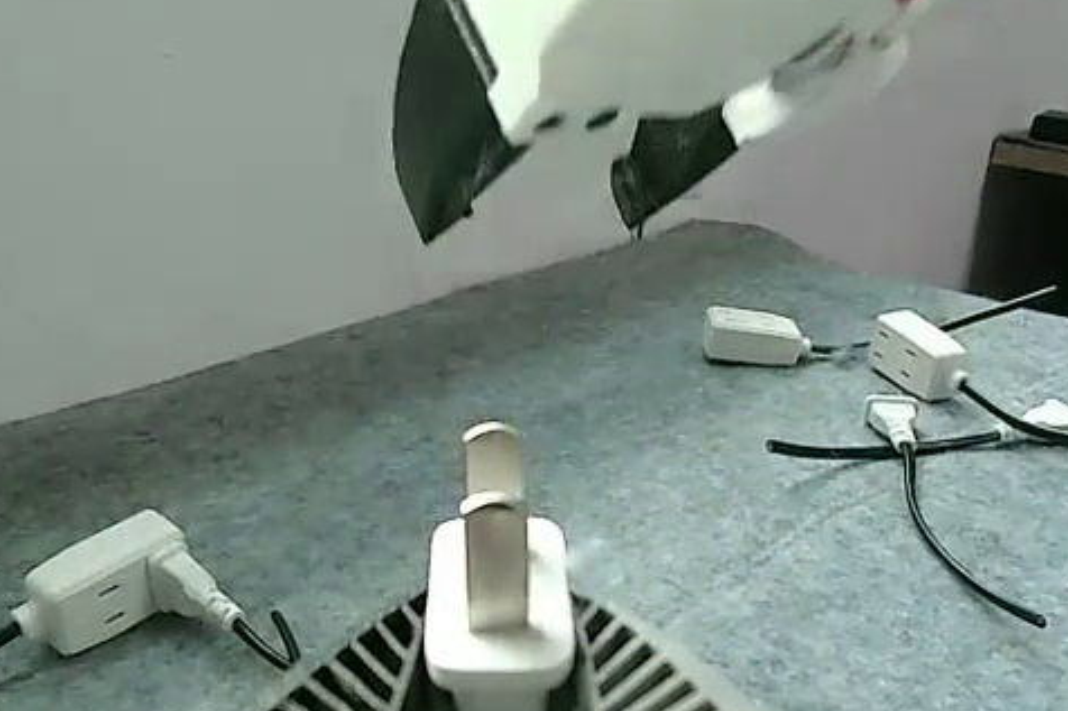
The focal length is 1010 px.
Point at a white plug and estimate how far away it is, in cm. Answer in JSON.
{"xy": [501, 642], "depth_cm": 11.4}
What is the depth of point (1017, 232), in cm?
122.1
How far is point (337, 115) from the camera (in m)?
0.528
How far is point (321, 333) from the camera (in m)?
0.570
